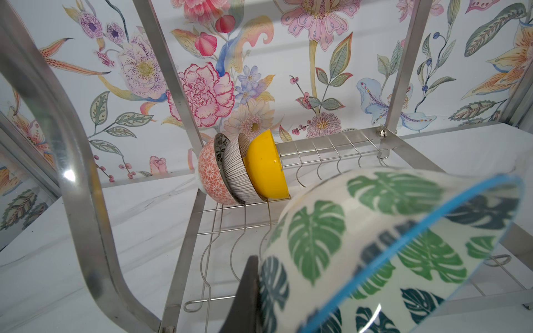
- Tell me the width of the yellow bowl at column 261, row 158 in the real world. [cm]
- 4.9 centimeters.
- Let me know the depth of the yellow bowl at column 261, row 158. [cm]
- 26.2 centimeters.
